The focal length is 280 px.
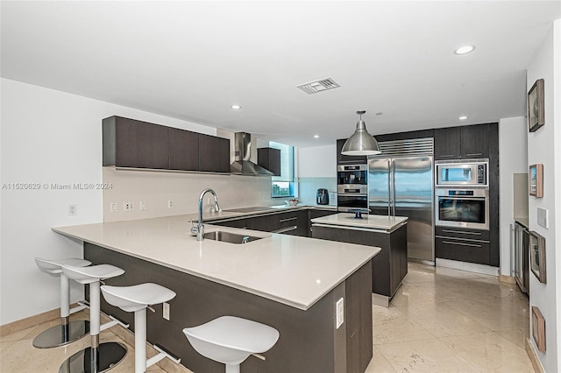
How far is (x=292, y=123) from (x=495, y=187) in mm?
3155

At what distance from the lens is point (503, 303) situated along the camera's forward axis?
310cm

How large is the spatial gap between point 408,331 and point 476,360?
0.53 meters

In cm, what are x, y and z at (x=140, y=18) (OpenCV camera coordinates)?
(-79, -94, 155)

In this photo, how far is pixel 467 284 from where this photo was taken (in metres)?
3.72

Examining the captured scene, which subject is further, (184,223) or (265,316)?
(184,223)

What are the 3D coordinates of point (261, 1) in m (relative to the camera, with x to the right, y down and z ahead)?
(-0.10, -0.94, 1.40)

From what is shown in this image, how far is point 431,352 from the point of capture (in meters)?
2.20

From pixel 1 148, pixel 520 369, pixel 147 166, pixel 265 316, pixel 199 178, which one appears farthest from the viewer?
pixel 199 178

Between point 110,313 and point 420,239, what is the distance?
4.44 m

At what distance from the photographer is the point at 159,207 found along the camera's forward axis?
3686 mm

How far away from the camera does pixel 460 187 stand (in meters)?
4.33

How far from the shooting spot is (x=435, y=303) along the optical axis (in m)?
3.09

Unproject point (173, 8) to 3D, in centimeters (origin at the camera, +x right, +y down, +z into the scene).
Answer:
(-56, -94, 146)

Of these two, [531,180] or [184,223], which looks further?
[184,223]

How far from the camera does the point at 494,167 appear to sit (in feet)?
13.4

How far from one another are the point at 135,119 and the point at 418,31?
10.0ft

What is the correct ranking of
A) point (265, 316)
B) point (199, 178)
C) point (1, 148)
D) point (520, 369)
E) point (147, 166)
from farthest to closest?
point (199, 178)
point (147, 166)
point (1, 148)
point (520, 369)
point (265, 316)

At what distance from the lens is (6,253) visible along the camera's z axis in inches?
97.1

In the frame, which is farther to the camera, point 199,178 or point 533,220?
point 199,178

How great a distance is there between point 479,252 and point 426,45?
3.63 metres

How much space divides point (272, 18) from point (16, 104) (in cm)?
256

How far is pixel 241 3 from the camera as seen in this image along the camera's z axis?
4.64 feet
